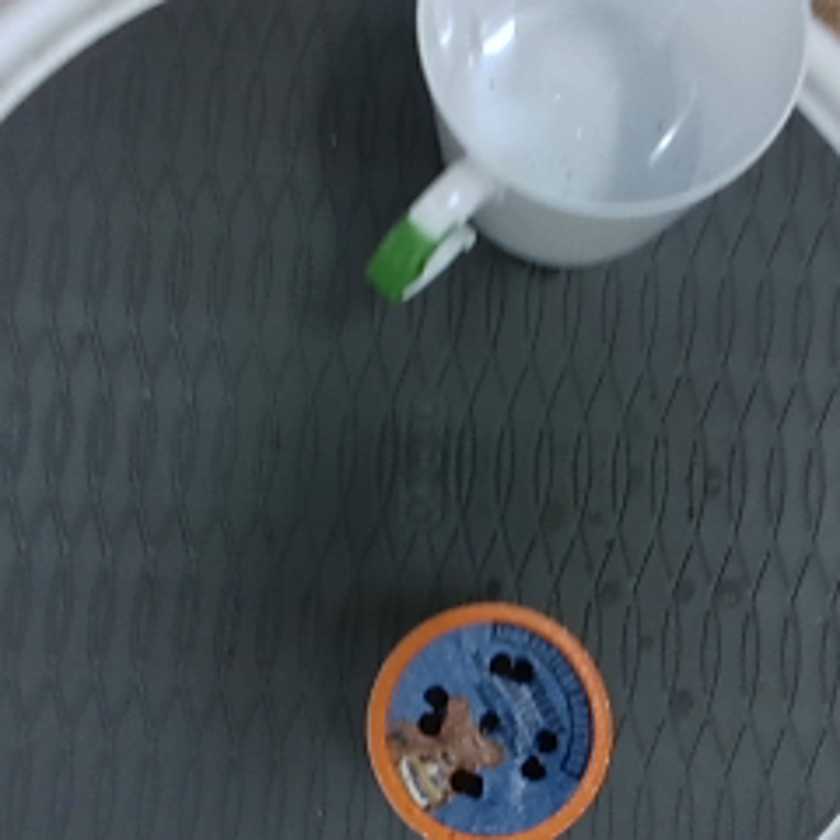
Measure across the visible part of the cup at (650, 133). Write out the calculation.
True span ~ 6.4 cm
Edges: (439, 133), (775, 133)
Span in pixels = 775 - 439 = 336 px
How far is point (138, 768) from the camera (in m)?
0.258
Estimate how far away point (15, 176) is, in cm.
26.8
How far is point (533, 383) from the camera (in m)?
0.272
